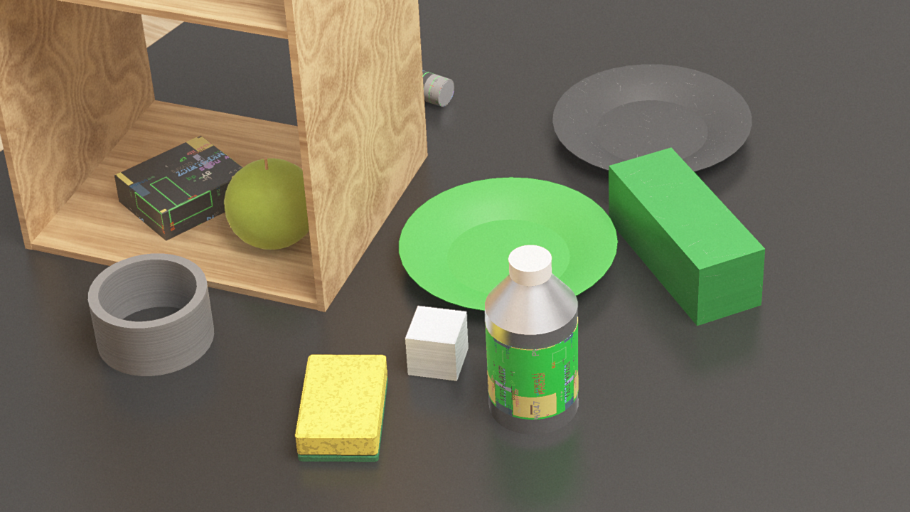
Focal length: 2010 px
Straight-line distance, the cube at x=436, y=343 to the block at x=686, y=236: twenty-two centimetres.
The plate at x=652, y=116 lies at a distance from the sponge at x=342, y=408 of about forty-seven centimetres.
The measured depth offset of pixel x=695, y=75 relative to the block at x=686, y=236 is twenty-five centimetres.
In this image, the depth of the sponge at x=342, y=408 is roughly one hundred forty-six centimetres.
